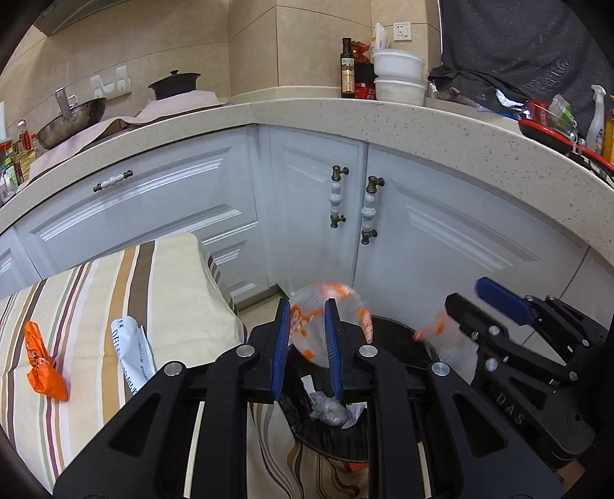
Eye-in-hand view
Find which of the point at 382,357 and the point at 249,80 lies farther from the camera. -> point at 249,80
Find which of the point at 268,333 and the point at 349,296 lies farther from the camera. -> point at 349,296
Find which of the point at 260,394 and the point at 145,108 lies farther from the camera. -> point at 145,108
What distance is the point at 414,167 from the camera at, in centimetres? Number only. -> 27.9
